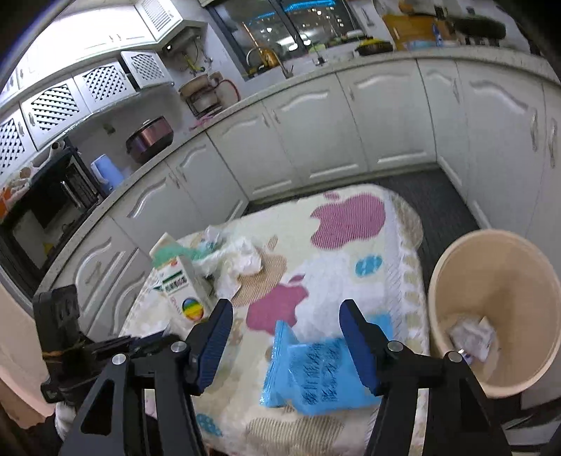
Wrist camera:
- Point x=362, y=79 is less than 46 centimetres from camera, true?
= no
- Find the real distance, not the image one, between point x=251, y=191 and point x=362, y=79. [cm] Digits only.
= 110.4
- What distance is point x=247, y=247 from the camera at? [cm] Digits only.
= 34.4
